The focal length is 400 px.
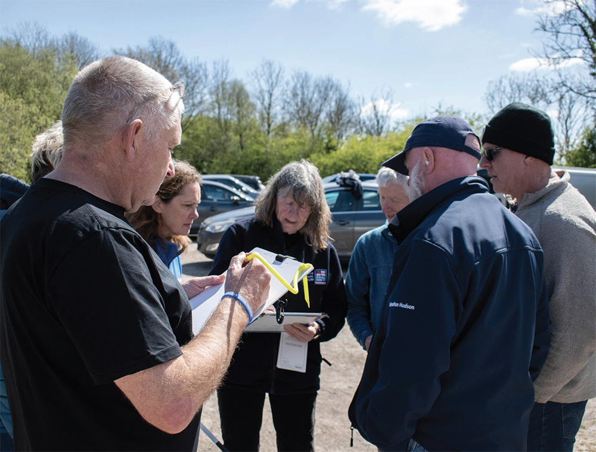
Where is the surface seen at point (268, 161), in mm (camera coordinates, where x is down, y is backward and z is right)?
(-5024, -31422, -2292)

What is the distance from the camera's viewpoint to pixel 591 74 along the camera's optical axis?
13.8m

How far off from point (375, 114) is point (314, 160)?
10.8 m

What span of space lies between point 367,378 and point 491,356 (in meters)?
0.46

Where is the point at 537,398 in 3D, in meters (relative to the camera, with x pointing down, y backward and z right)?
(0.78, -1.82, 1.08)

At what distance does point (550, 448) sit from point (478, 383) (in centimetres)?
81

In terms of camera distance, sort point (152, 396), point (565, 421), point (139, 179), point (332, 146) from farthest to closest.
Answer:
1. point (332, 146)
2. point (565, 421)
3. point (139, 179)
4. point (152, 396)

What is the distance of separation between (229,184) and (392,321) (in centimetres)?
1478

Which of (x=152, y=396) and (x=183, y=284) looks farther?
(x=183, y=284)

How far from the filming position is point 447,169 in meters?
1.73

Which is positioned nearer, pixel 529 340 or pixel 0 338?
pixel 0 338

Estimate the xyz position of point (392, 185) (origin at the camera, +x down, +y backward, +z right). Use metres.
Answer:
(-0.29, -2.90, 0.68)

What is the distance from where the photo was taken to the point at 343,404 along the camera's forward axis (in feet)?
12.1

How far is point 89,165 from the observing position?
1.12 meters

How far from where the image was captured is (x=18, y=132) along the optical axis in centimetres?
1526

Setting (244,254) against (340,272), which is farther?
(340,272)

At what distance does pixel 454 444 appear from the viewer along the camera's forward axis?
4.71ft

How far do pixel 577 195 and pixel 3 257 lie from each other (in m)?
2.27

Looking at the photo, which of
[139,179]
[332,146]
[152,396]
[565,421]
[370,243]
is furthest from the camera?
[332,146]

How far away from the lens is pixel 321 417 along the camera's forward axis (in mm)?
3467

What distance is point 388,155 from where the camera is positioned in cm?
1927

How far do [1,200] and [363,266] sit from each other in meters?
2.08

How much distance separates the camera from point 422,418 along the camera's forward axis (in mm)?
1522
